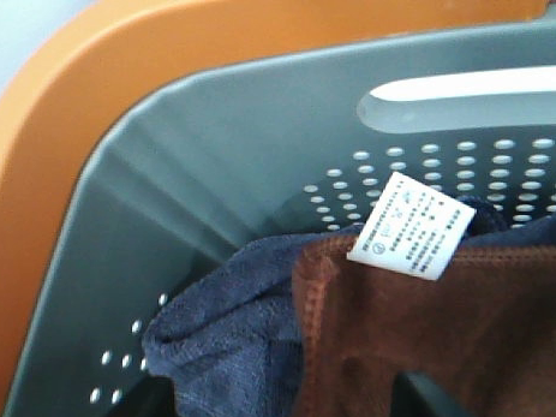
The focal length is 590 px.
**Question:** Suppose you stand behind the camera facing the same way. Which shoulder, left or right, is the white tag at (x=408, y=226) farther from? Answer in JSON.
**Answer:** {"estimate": "left"}

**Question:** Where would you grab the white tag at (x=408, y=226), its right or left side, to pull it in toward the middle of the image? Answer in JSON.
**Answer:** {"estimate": "left"}

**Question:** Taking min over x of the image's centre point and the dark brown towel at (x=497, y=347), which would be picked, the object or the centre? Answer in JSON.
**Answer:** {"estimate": "the centre"}

